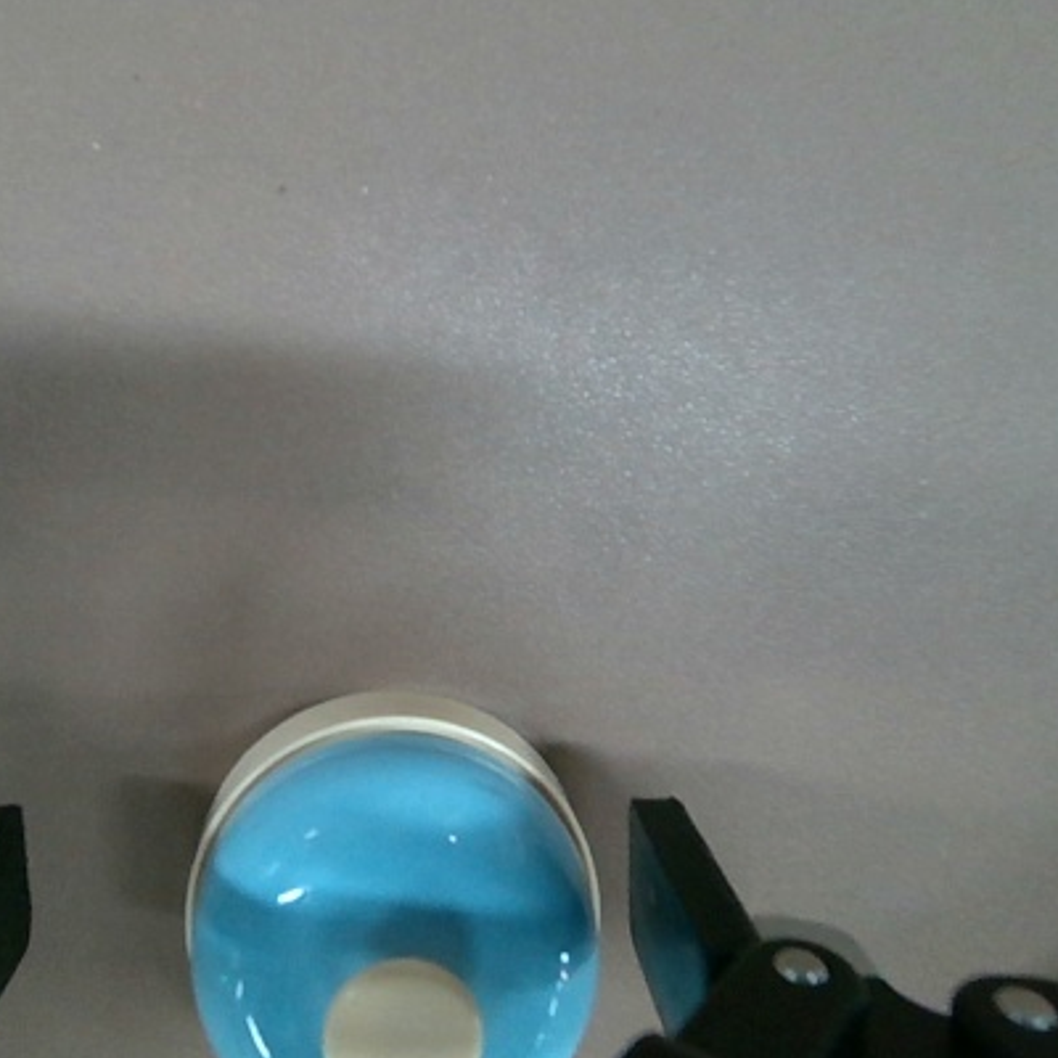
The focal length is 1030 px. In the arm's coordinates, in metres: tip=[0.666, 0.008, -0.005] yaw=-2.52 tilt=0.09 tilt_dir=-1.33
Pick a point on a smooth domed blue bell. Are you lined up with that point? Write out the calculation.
Smooth domed blue bell: at (395, 916)
Where the gripper would land: (327, 821)
Error right in the picture ≈ 0.009 m
Error up in the picture ≈ 0.001 m
Picture right, in the arm's axes = (cos(yaw), sin(yaw)) = (cos(-2.52), sin(-2.52)) = (-0.813, -0.582)
Picture up, in the arm's axes = (-sin(yaw), cos(yaw)) = (0.582, -0.813)
Move = error right × picture right + error up × picture up = 0.009 × (-0.813, -0.582) + 0.001 × (0.582, -0.813) = (-0.007, -0.006) m
Goal = tip + move = (0.666, 0.008) + (-0.007, -0.006) = (0.659, 0.002) m
Length of the move = √((-0.007)² + (-0.006)²) = 0.009 m
Lined up (within 0.02 m)? 0.009 < 0.02, so yes
